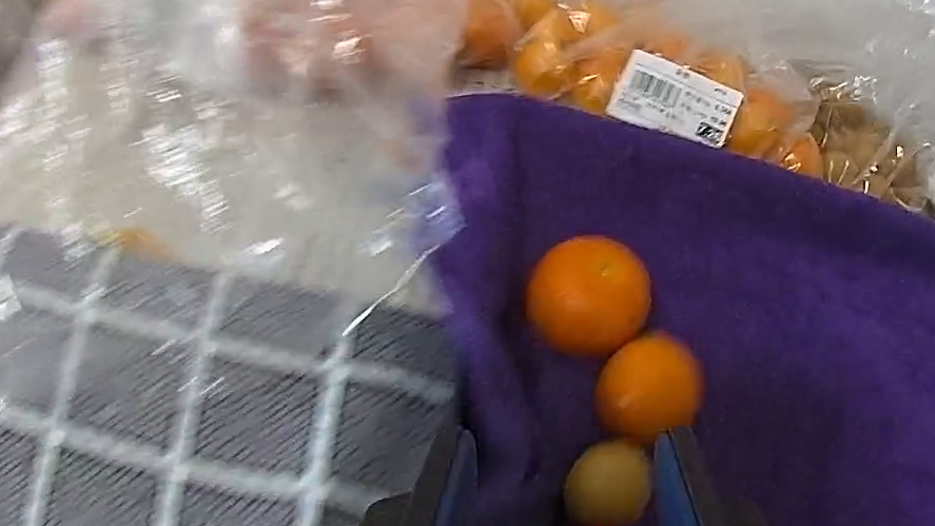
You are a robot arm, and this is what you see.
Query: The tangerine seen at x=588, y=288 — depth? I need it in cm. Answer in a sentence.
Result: The tangerine seen at x=588, y=288 is at a depth of 19.9 cm.
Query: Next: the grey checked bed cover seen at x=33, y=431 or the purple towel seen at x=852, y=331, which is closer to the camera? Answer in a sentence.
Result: Between the purple towel seen at x=852, y=331 and the grey checked bed cover seen at x=33, y=431, the nearer to the camera turns out to be the grey checked bed cover.
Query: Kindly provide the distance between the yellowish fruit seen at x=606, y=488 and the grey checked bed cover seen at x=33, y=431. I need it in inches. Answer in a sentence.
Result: The segment joining the yellowish fruit seen at x=606, y=488 and the grey checked bed cover seen at x=33, y=431 has a length of 6.7 in.
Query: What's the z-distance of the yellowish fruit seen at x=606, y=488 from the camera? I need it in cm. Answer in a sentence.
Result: The z-distance from the camera to the yellowish fruit seen at x=606, y=488 is 16.8 cm.
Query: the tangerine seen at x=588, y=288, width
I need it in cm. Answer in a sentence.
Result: In reality, the tangerine seen at x=588, y=288 is 4.0 cm wide.
